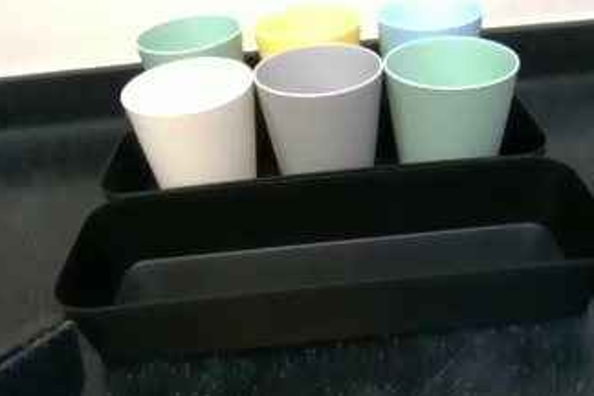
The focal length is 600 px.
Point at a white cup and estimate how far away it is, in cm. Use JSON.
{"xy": [208, 112], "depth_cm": 32.4}
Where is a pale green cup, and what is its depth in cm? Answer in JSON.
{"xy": [451, 72], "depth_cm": 37.6}
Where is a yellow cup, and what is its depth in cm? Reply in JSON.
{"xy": [301, 26], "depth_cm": 44.5}
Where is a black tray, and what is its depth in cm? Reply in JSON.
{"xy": [261, 263], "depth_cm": 34.1}
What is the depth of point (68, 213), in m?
0.403
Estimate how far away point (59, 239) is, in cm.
38.0
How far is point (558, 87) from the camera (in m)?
0.492
